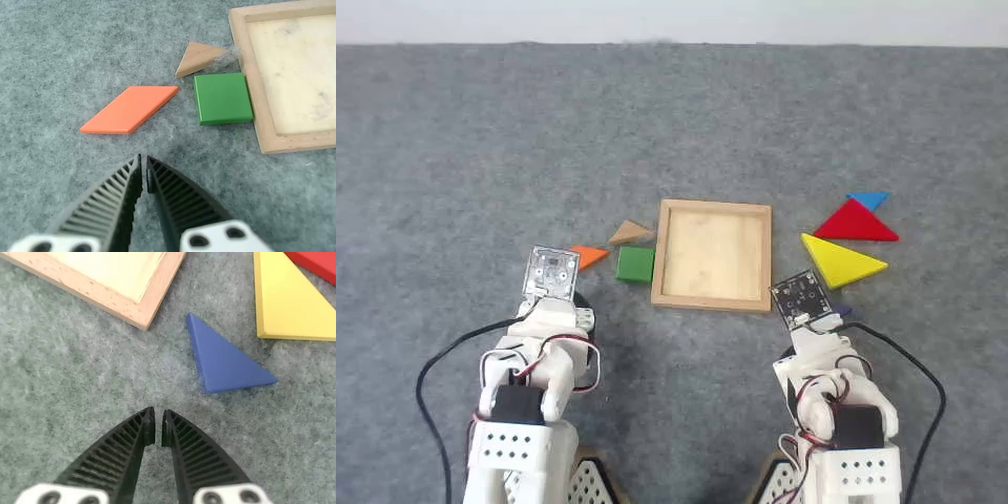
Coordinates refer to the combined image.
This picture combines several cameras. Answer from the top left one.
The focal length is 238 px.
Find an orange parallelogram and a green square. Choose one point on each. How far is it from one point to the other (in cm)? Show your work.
Orange parallelogram: pixel (130, 109), depth ≈ 15.8 cm
Green square: pixel (223, 98), depth ≈ 15.5 cm
Offset in the image plane ≈ 6.1 cm
Depth offset = 15.8 - 15.5 = 0.3 cm
Straight-line distance = √(offset in the image plane² + depth offset²) = √(6.1² + 0.3²) = 6.1 cm
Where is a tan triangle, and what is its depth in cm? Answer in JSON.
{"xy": [197, 58], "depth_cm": 17.3}
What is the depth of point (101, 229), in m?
0.079
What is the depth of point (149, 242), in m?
0.139
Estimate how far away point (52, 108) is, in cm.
16.6
